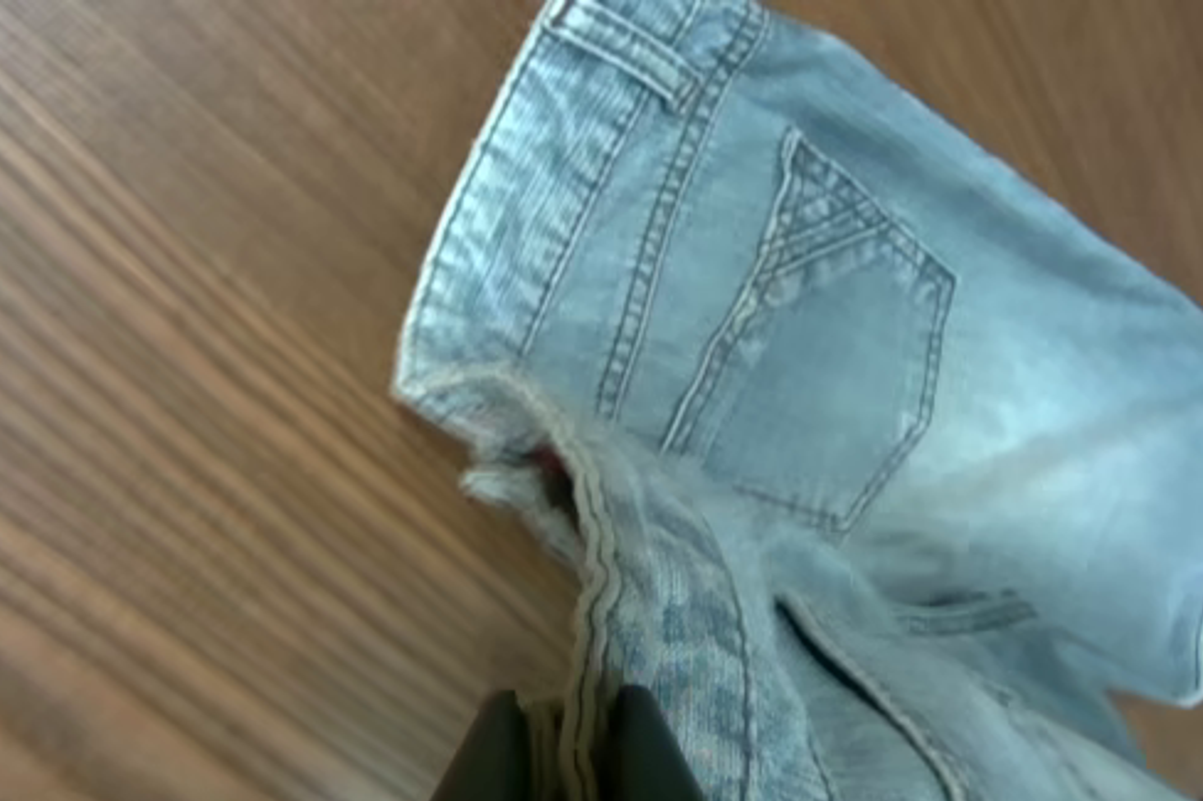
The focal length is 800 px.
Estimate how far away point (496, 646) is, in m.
0.273
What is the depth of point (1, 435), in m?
0.198
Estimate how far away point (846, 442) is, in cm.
31.9
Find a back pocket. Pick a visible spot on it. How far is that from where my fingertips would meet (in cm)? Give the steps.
Where the fingertips would meet: at (568, 728), depth ≈ 9.5 cm
Back pocket: at (802, 417), depth ≈ 30.7 cm
Ahead = object depth - fingertip depth = 30.7 - 9.5 = 21.2 cm
Right of the fingertips ≈ 8.8 cm
Down from the fingertips ≈ -4.4 cm
Straight-line distance = √(ahead² + right² + down²) = √(21.2² + 8.8² + (-4.4)²) = 23.4 cm
